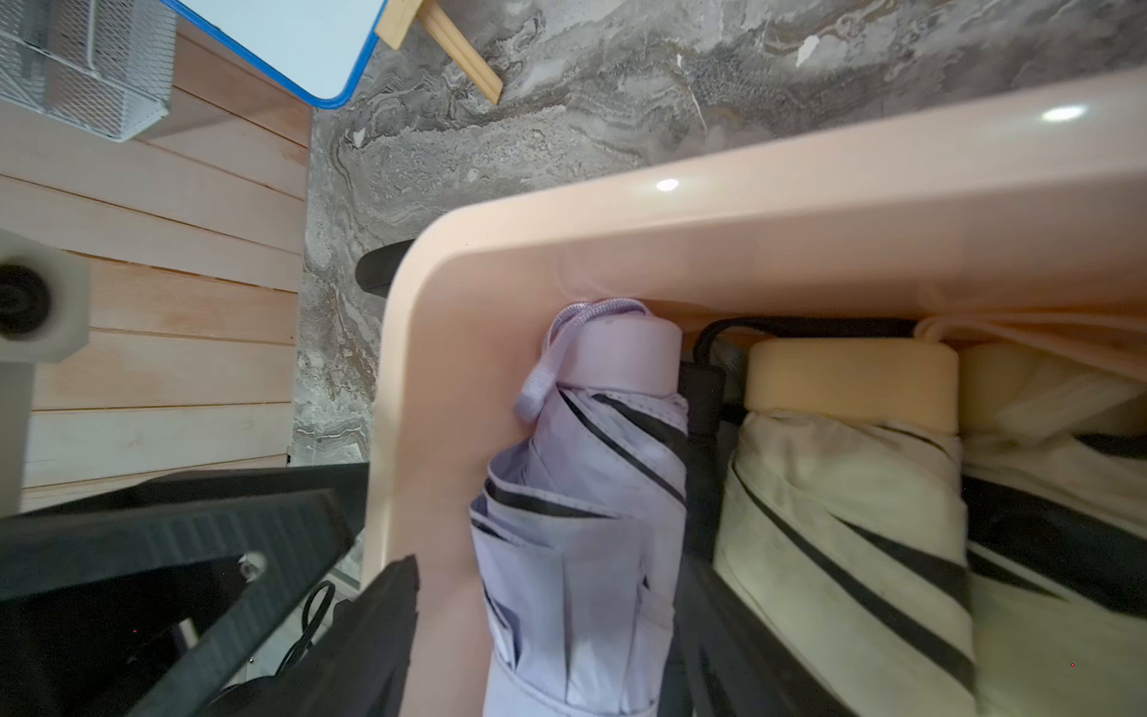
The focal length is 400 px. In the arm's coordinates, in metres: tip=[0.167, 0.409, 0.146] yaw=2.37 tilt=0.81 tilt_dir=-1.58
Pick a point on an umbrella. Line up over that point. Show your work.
Umbrella: at (579, 503)
Going straight down, the gripper lands at: (706, 482)
Offset right in the picture ≈ -0.009 m
Offset up in the picture ≈ 0.011 m, after correcting for the viewing angle (in raw pixels, the point is below the landing spot)
Picture right, in the arm's axes = (cos(yaw), sin(yaw)) = (cos(2.37), sin(2.37)) = (-0.717, 0.697)
Picture up, in the arm's axes = (-sin(yaw), cos(yaw)) = (-0.697, -0.717)
Move = offset right × picture right + offset up × picture up = -0.009 × (-0.717, 0.697) + 0.011 × (-0.697, -0.717) = (-0.001, -0.014) m
New position = tip + move = (0.167, 0.409) + (-0.001, -0.014) = (0.166, 0.395) m
Distance to move = √((-0.001)² + (-0.014)²) = 0.014 m
Lined up to begin with (within 0.02 m)? 0.014 < 0.02, so yes
